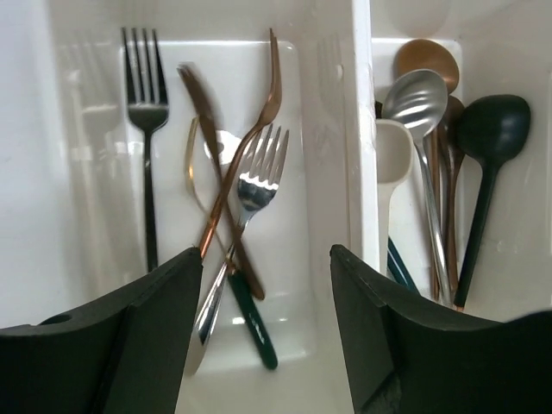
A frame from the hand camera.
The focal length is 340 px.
Question: What's the depth of pixel [92, 197] in this frame? Answer in a sentence.
Answer: That's 16.3 centimeters.

Question: Depth to pixel [403, 230], please. Tell me briefly.
Answer: 27.5 centimeters.

Question: How far away does pixel [227, 379] sit from the point where this was shot? Tell me briefly.
Answer: 24.9 centimeters or so.

Question: distance from camera to pixel [158, 254]? Answer in a sentence.
Answer: Pixel [158, 254] sits about 23.7 centimeters away.

Question: So how much further back is pixel [288, 277] than pixel [90, 87], then? Tell me briefly.
Answer: 8.4 centimeters.

Question: Estimate depth: pixel [405, 379]. Tell me briefly.
Answer: Maybe 6.3 centimeters.

